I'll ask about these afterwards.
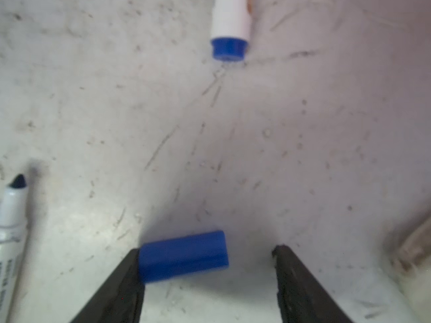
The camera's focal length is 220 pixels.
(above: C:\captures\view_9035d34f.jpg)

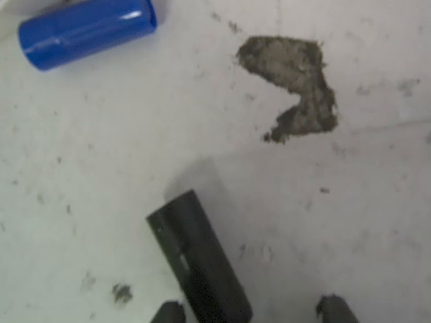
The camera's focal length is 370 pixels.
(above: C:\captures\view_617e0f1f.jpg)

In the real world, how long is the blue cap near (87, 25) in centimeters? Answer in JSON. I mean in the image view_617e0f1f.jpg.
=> {"estimate_cm": 3.6}
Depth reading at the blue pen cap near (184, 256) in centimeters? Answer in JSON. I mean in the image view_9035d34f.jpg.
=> {"estimate_cm": 8.6}
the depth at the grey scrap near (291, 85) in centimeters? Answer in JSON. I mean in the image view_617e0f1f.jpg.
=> {"estimate_cm": 10.1}
